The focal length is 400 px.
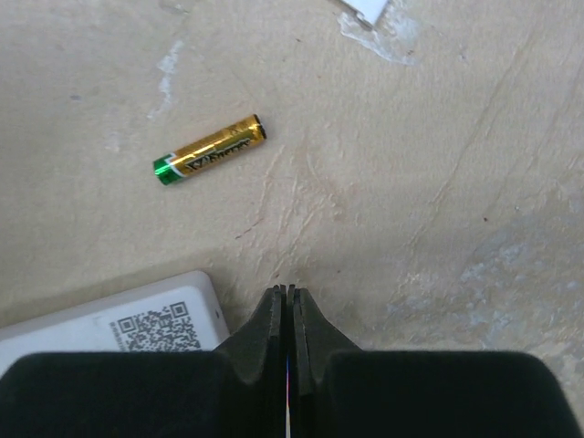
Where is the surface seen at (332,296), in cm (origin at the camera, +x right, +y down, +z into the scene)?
(1.7, 3.3, 16.7)

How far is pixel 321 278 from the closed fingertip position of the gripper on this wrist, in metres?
0.022

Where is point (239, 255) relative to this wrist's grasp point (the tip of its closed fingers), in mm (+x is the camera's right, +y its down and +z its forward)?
(-20, -14, 13)

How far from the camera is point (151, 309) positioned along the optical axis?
0.464ft

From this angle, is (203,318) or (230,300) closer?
(203,318)

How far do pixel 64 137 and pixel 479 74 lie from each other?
0.161 m

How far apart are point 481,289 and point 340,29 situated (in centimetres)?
12.2

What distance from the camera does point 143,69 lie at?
0.146m

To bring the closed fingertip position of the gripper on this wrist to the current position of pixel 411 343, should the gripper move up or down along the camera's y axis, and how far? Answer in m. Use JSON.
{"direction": "down", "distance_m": 0.027}

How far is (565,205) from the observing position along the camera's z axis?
16.6 cm

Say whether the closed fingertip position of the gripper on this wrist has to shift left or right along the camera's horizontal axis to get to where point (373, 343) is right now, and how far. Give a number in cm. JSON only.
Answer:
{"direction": "right", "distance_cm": 3.7}

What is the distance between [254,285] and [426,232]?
75 mm

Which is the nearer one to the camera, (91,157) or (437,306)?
(91,157)

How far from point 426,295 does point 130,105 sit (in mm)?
142

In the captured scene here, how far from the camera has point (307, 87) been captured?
0.151 meters

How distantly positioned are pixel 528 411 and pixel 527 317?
17.1 centimetres

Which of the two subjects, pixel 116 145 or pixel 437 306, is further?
pixel 437 306

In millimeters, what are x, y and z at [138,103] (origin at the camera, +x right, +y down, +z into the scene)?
(-57, -43, 148)

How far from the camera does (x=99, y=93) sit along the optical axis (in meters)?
0.147

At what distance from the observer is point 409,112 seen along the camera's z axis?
6.12 inches

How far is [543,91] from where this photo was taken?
0.157 metres

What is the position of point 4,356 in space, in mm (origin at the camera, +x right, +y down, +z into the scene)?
(-105, 50, 142)

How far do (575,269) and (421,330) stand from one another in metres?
0.073

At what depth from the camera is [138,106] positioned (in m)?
0.148

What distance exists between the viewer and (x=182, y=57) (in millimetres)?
146
